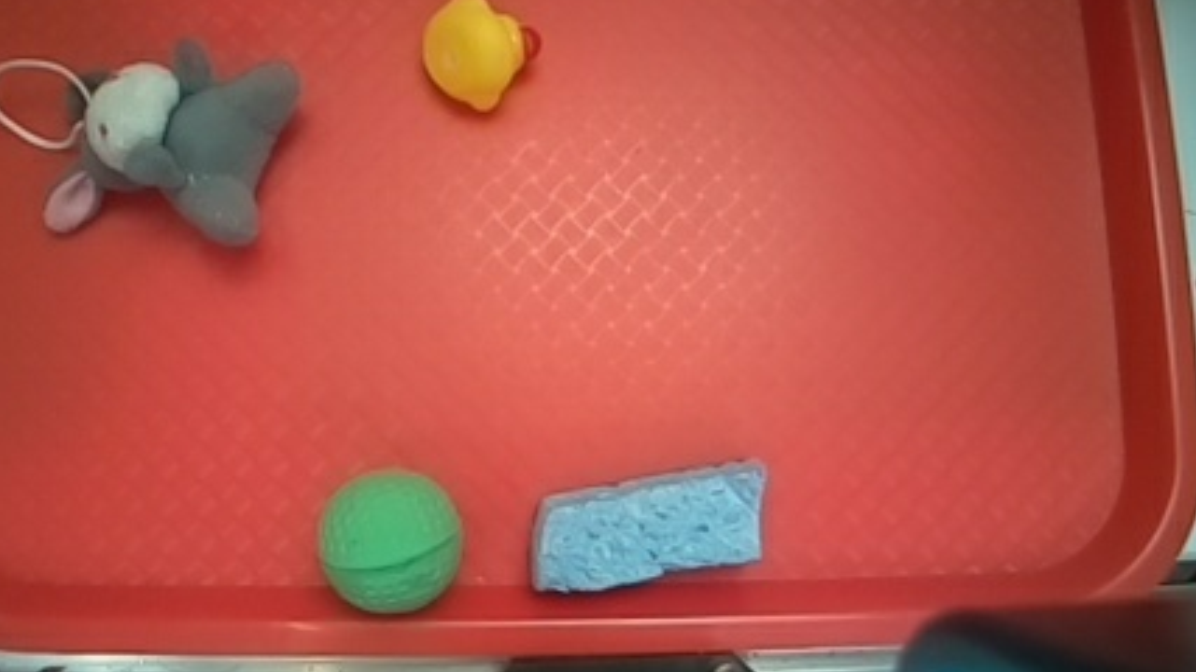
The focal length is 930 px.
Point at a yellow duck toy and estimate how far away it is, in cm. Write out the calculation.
Pixel: (474, 51)
Edge pixels: (429, 17), (514, 81)
Span in the image = √((514 − 429)² + (81 − 17)²) = 106 px
Physical span ≈ 3.2 cm
Distance = focal length × physical span ÷ span in the image = 930 × 3.2 ÷ 106 = 28.1 cm
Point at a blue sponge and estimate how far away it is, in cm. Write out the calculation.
Pixel: (648, 527)
Edge pixels: (532, 551), (764, 509)
Span in the image = √((764 − 532)² + (551 − 509)²) = 236 px
Physical span ≈ 6.6 cm
Distance = focal length × physical span ÷ span in the image = 930 × 6.6 ÷ 236 = 26.0 cm
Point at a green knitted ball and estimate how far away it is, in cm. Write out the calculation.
Pixel: (390, 539)
Edge pixels: (320, 543), (463, 543)
Span in the image = 463 − 320 = 143 px
Physical span ≈ 3.9 cm
Distance = focal length × physical span ÷ span in the image = 930 × 3.9 ÷ 143 = 25.4 cm
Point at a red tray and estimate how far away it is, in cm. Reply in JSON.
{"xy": [539, 603], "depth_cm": 26.6}
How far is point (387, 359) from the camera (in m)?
0.28
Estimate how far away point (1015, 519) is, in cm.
28.2
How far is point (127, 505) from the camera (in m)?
0.28
